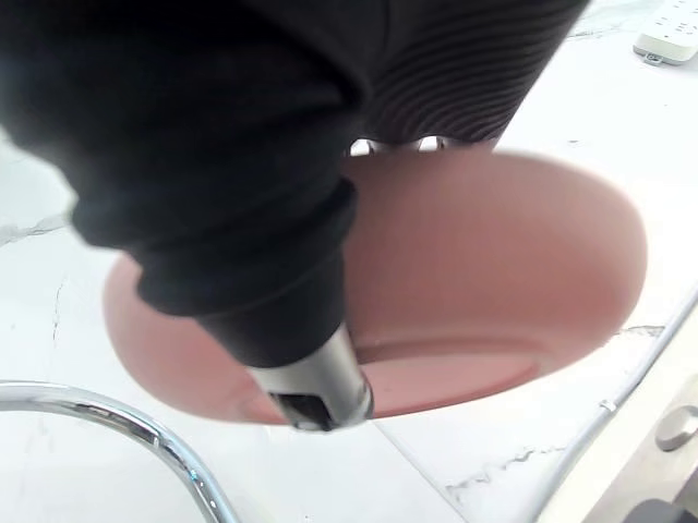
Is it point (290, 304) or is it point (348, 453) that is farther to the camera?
point (348, 453)

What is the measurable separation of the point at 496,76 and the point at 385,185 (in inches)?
1.27

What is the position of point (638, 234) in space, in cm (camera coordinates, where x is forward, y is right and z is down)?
(9.9, 9.0, -1.2)

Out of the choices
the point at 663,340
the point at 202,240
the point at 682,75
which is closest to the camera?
the point at 202,240

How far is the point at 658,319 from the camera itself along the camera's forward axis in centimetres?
32.2

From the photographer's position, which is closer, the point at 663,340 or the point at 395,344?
the point at 395,344

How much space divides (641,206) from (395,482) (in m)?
0.41

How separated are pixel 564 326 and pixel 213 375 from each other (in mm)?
126

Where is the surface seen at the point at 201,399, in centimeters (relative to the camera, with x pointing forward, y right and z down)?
(13.9, -5.9, 5.2)

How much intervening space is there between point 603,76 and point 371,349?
599 mm

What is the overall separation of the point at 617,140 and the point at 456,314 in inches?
19.22

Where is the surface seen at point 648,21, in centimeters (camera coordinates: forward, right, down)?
(45.8, 44.4, -36.8)

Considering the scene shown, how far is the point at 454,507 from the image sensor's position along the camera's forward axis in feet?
1.02

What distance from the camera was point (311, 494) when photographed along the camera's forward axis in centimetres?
34.6

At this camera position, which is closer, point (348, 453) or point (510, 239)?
point (510, 239)

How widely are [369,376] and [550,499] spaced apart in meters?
0.27

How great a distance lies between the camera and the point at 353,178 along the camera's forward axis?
0.274 feet

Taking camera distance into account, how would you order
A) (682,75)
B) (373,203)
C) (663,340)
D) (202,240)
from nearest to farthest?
(202,240), (373,203), (663,340), (682,75)

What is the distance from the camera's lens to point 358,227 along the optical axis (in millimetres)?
84

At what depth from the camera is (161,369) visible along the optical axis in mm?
127

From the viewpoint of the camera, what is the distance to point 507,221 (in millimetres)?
89

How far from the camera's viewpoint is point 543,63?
0.06 m

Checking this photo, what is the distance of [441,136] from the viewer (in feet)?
0.27
